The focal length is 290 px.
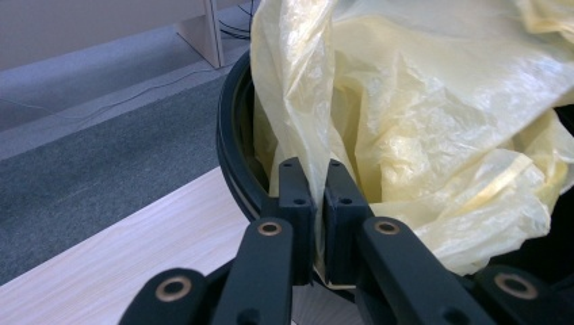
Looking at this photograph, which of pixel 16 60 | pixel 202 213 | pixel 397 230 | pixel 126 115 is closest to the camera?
pixel 397 230

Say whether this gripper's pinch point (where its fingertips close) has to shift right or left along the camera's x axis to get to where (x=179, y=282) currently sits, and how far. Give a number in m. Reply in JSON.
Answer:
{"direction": "left", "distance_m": 0.031}

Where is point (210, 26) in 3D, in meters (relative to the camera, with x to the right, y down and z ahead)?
(-0.404, -0.727, 1.556)

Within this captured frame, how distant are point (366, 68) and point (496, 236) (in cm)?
11.0

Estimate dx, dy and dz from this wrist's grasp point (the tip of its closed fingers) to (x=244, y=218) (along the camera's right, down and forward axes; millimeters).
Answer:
(-71, 74, 317)

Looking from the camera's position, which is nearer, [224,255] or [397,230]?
[397,230]

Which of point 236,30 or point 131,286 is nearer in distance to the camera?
point 131,286

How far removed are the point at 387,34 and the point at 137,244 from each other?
15.45 inches

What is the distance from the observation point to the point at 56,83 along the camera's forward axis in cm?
160.1

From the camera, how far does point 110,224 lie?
3.586ft

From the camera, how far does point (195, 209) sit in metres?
0.44

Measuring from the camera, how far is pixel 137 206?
1145mm

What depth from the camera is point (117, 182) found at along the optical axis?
1.21m

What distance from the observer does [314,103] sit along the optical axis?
120mm

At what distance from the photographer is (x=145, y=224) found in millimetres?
417

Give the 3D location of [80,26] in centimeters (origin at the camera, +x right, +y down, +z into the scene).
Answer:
(-85.2, -56.5, 120.5)

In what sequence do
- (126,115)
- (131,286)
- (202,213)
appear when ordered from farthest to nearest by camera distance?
1. (126,115)
2. (202,213)
3. (131,286)

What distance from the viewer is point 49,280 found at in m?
0.36

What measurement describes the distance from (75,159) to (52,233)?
0.36 metres

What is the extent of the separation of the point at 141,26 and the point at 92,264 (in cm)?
131.3

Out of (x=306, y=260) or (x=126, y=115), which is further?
(x=126, y=115)

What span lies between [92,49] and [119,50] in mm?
170

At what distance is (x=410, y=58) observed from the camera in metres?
0.17

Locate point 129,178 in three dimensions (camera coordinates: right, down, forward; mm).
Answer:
(-660, 63, 1227)

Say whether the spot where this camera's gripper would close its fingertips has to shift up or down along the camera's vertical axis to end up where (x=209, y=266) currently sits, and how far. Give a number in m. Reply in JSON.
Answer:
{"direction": "down", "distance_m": 0.128}

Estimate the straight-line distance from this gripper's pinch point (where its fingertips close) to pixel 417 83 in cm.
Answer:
10.0

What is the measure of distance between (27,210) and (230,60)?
1243 mm
